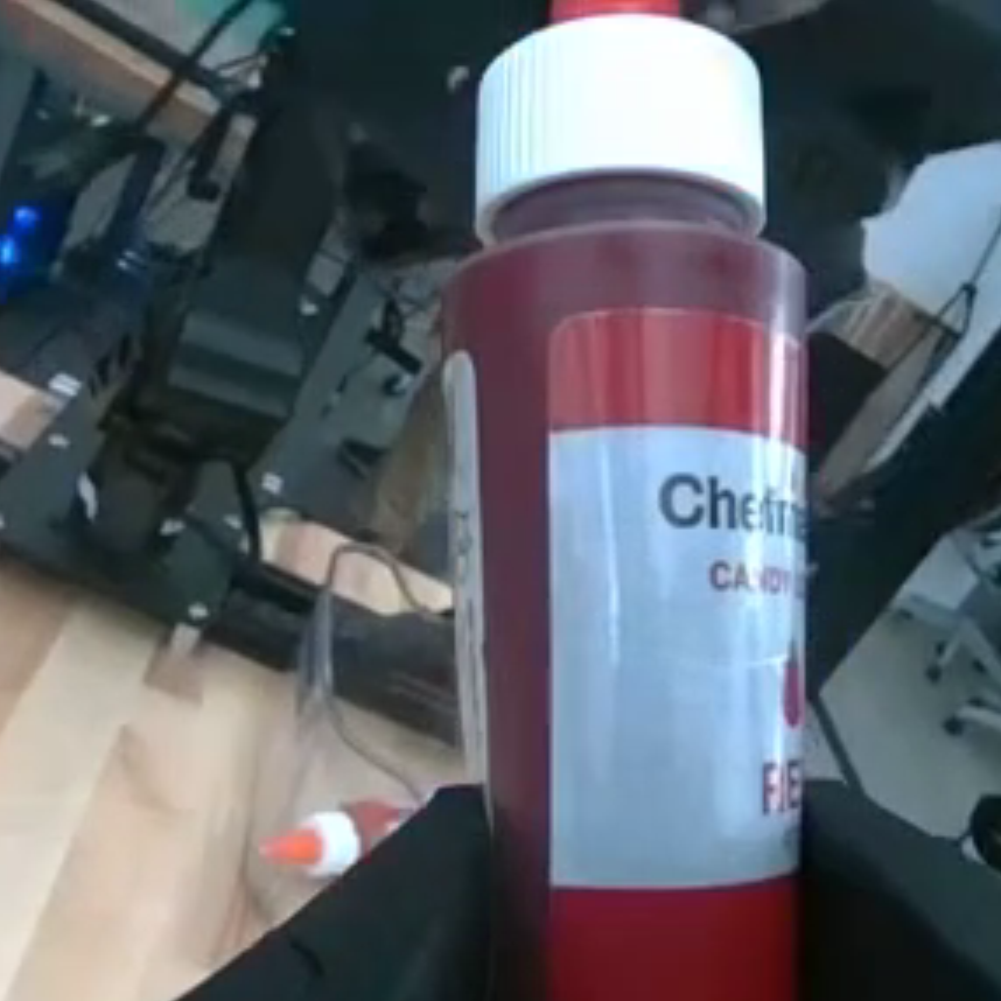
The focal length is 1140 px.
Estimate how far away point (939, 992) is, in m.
0.07
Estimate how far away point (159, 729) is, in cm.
53.7
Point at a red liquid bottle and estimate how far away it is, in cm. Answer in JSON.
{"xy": [624, 628], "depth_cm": 9.1}
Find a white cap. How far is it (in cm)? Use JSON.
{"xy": [621, 124], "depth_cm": 9.6}
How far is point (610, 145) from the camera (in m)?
0.10
